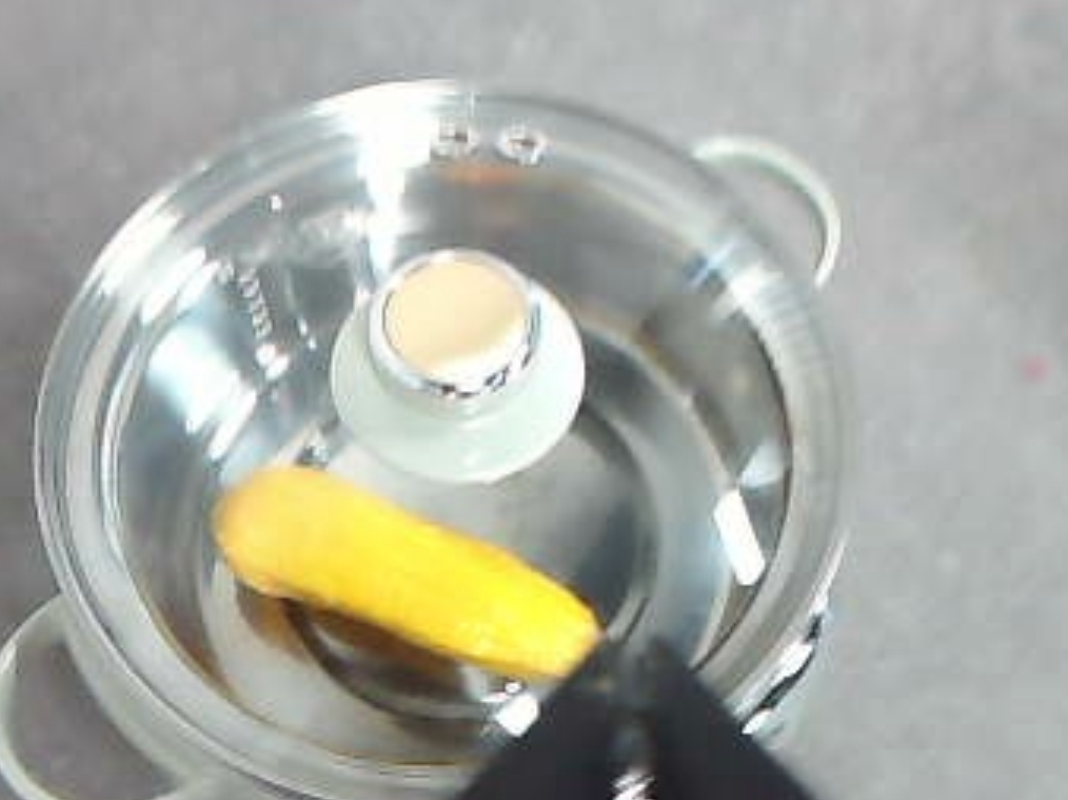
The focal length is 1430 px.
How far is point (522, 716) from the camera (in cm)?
48.8
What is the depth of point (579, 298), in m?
0.518
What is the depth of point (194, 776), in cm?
39.8
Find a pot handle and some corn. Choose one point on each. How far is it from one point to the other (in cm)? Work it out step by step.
Pot handle: at (33, 792), depth: about 49.9 cm
Corn: at (301, 535), depth: about 46.1 cm
Gap across the image: about 13.7 cm
Depth gap = 49.9 - 46.1 = 3.8 cm
Distance = sqrt(gap across the image^2 + depth gap^2) = sqrt(13.7^2 + 3.8^2) = 14.2 cm
